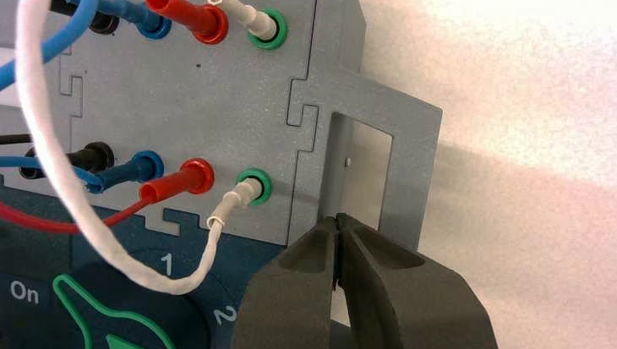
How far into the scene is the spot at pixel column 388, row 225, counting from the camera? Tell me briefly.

Maybe 5 in.

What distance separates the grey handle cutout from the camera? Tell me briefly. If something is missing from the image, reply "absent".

I'd say 8 in.

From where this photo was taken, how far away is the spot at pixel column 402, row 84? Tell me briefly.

It's roughly 8 in from the lens.

